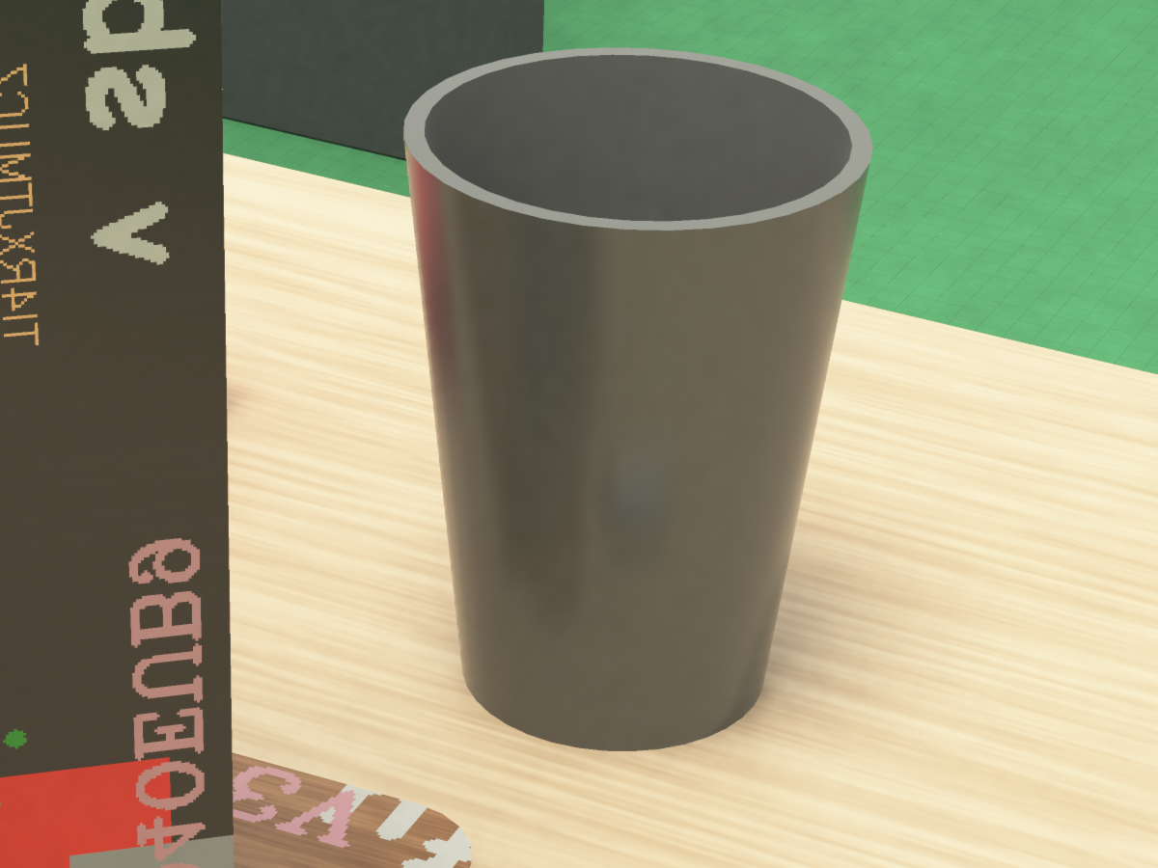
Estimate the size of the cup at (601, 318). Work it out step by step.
Real size ≈ 10.6 cm
Endpoints: (519, 730), (655, 49)
Apparent size = sqrt((655 - 519)^2 + (730 - 49)^2) = 694 px
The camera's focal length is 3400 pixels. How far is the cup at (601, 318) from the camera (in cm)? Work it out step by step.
Depth = focal length * real size / apparent size = 3400 * 10.6 / 694 = 51.9 cm
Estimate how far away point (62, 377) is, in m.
0.342
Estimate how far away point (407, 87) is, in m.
2.707
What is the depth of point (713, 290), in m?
0.468
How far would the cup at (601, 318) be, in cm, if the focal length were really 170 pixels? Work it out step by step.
Depth = focal length * real size / apparent size = 170 * 10.6 / 694 = 2.6 cm
